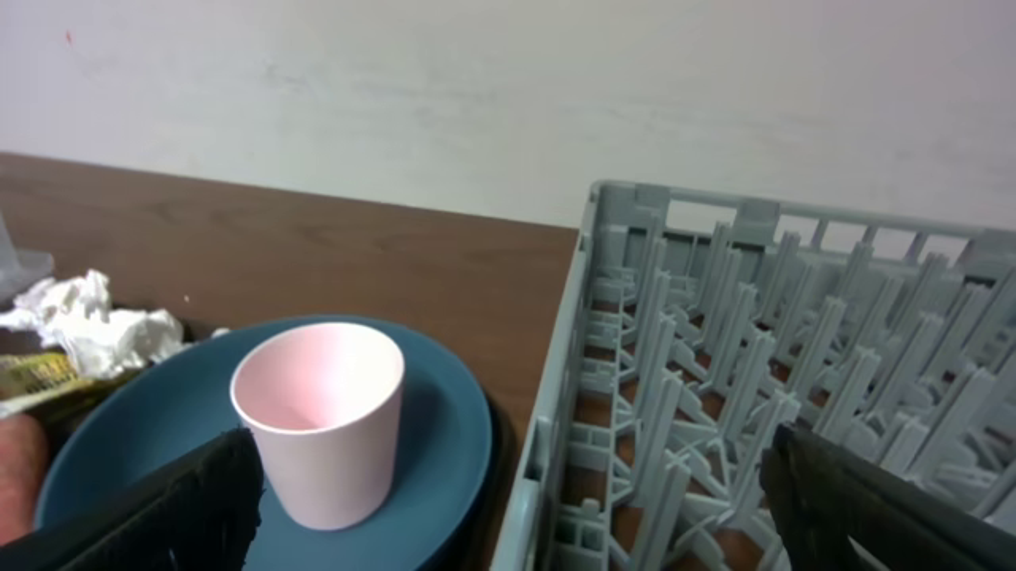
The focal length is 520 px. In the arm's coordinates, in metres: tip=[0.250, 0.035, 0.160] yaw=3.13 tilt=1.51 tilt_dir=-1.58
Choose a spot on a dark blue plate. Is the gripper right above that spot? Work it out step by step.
Dark blue plate: pixel (167, 411)
Where the gripper would land: below the picture
Gap right in the picture ≈ -0.185 m
Gap up in the picture ≈ 0.148 m
Picture right, in the arm's axes = (cos(yaw), sin(yaw)) = (cos(3.13), sin(3.13)) = (-1.000, 0.012)
Picture up, in the arm's axes = (-sin(yaw), cos(yaw)) = (-0.012, -1.000)
Move = gap right × picture right + gap up × picture up = -0.185 × (-1.000, 0.012) + 0.148 × (-0.012, -1.000) = (0.183, -0.150) m
Goal = tip + move = (0.250, 0.035) + (0.183, -0.150) = (0.433, -0.115) m
Length of the move = √(0.183² + (-0.150)²) = 0.237 m
Lined up (within 0.02 m)? 0.237 ≥ 0.02, so no
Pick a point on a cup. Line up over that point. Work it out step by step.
Cup: pixel (315, 387)
Where the gripper would land: below the picture
Gap right in the picture ≈ -0.098 m
Gap up in the picture ≈ 0.144 m
Picture right, in the arm's axes = (cos(yaw), sin(yaw)) = (cos(3.13), sin(3.13)) = (-1.000, 0.012)
Picture up, in the arm's axes = (-sin(yaw), cos(yaw)) = (-0.012, -1.000)
Move = gap right × picture right + gap up × picture up = -0.098 × (-1.000, 0.012) + 0.144 × (-0.012, -1.000) = (0.096, -0.145) m
Goal = tip + move = (0.250, 0.035) + (0.096, -0.145) = (0.346, -0.110) m
Length of the move = √(0.096² + (-0.145)²) = 0.174 m
Lined up to begin with (within 0.02 m)? 0.174 ≥ 0.02, so no
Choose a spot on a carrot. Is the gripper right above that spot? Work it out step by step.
Carrot: pixel (29, 475)
Where the gripper would land: below the picture
Gap right in the picture ≈ -0.235 m
Gap up in the picture ≈ 0.111 m
Picture right, in the arm's axes = (cos(yaw), sin(yaw)) = (cos(3.13), sin(3.13)) = (-1.000, 0.012)
Picture up, in the arm's axes = (-sin(yaw), cos(yaw)) = (-0.012, -1.000)
Move = gap right × picture right + gap up × picture up = -0.235 × (-1.000, 0.012) + 0.111 × (-0.012, -1.000) = (0.234, -0.114) m
Goal = tip + move = (0.250, 0.035) + (0.234, -0.114) = (0.484, -0.079) m
Length of the move = √(0.234² + (-0.114)²) = 0.260 m
Lined up (within 0.02 m)? 0.260 ≥ 0.02, so no
